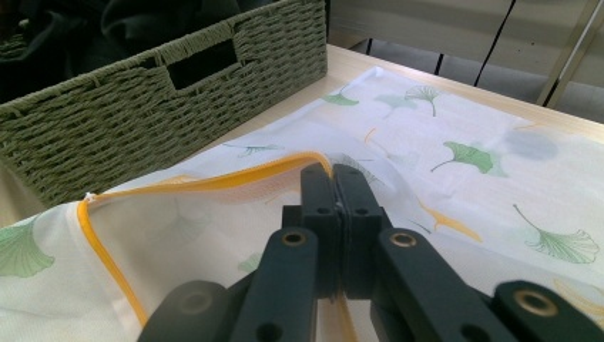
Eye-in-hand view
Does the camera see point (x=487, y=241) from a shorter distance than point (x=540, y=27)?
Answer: yep
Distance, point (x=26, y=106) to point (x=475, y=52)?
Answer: ~145.8 cm
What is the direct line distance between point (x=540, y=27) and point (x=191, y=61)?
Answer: ~130.3 cm
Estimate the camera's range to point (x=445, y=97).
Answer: ~39.4 cm
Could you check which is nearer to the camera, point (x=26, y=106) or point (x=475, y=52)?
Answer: point (x=26, y=106)
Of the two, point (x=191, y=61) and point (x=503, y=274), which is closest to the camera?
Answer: point (x=503, y=274)
